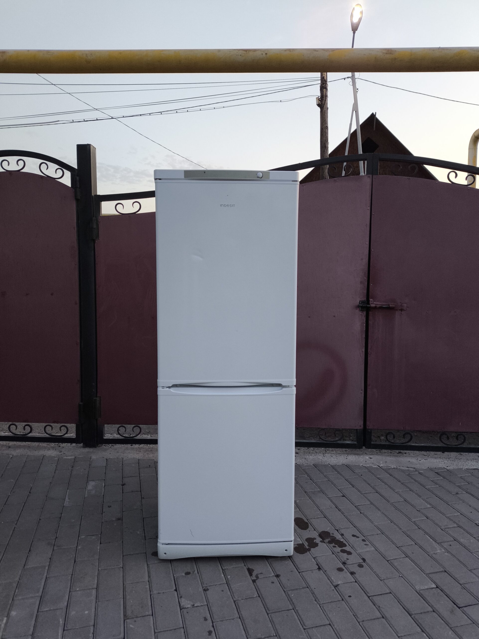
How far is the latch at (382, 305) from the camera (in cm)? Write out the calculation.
Edge pixels: (357, 305), (406, 305)
Real size ≈ 34.5 cm
Size in the image = 406 − 357 = 49 px
Focal length ≈ 460 px
Depth = focal length × real size ÷ size in the image = 460 × 34.5 ÷ 49 = 323.9 cm
